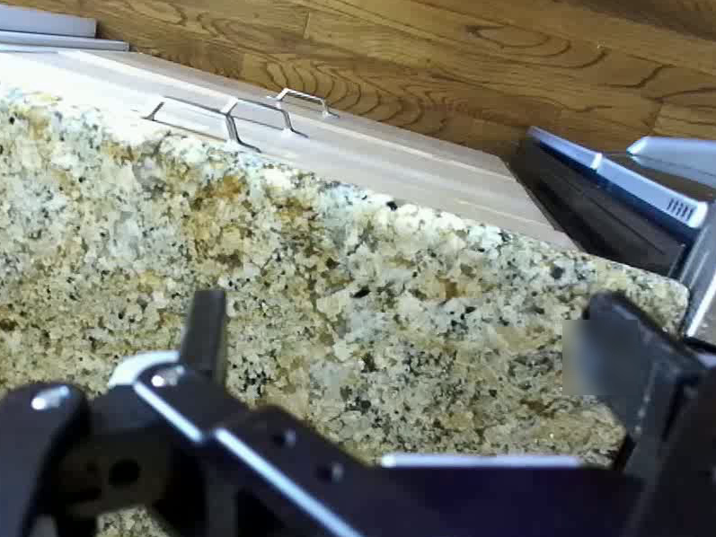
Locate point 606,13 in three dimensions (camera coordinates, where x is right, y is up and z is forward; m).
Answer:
(0.437, 0.453, 1.225)

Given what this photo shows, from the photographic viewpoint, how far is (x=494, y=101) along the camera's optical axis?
1.278 m

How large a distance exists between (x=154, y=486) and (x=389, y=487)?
2.07 inches

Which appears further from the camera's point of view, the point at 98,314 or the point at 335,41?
the point at 335,41

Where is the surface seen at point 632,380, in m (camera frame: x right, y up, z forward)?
(0.057, -0.023, 0.146)

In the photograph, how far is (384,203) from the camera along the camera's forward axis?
45.4 cm

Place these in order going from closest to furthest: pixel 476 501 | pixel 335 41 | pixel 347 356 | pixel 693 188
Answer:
pixel 476 501 → pixel 347 356 → pixel 693 188 → pixel 335 41

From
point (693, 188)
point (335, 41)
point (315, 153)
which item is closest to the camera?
point (693, 188)

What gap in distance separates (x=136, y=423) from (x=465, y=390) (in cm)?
39.3

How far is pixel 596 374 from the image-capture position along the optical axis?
16.2cm

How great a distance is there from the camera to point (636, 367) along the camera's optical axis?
14.3 centimetres

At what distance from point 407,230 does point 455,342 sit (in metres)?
0.087

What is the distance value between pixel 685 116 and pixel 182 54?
0.954m

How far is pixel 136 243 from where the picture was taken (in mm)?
473

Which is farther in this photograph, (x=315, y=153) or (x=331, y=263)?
(x=315, y=153)

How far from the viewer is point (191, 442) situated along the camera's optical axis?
0.096 m

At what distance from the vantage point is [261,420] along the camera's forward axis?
9.5 centimetres

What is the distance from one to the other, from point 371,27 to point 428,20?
0.344 feet

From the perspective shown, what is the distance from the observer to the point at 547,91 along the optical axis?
1267 millimetres

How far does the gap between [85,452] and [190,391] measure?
1.9 centimetres

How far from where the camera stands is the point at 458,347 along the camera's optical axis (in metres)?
0.470

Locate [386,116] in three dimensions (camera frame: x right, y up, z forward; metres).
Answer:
(0.054, 0.297, 1.297)

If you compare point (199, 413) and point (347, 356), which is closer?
point (199, 413)
